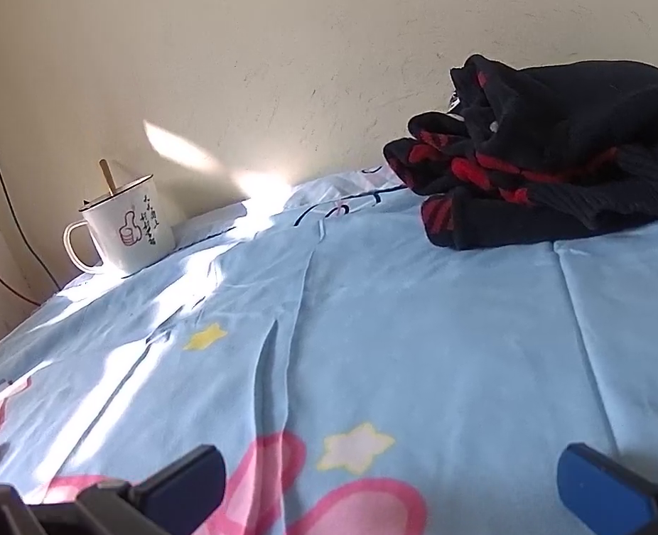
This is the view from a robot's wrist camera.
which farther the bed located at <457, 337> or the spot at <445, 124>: The spot at <445, 124>.
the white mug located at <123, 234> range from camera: 51.0 cm.
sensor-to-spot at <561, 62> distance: 43.1 cm.
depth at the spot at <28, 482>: 23.3 cm.
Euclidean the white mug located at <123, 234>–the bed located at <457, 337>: 39.9 cm.
